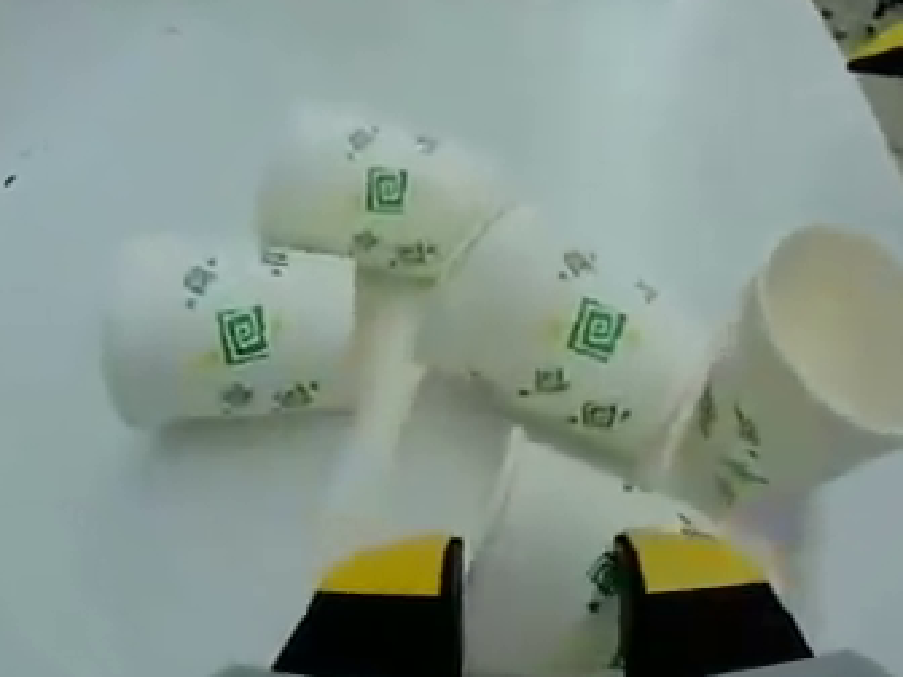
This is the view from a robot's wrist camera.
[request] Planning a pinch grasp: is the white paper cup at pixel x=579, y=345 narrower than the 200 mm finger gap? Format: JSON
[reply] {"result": true}
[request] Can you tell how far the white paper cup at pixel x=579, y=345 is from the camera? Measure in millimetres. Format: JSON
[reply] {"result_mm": 171}
